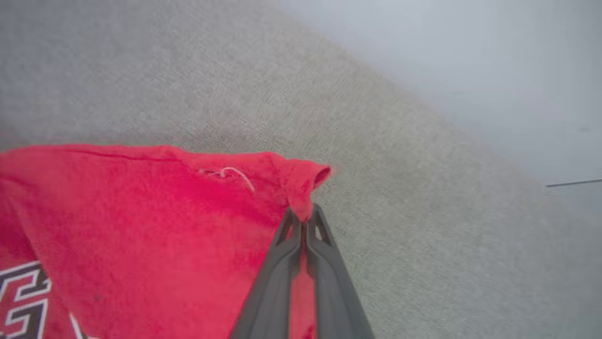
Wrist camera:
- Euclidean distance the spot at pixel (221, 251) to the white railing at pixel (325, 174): No white railing in this image.
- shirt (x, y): (118, 226)
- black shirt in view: Nope.
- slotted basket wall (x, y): No slotted basket wall visible.
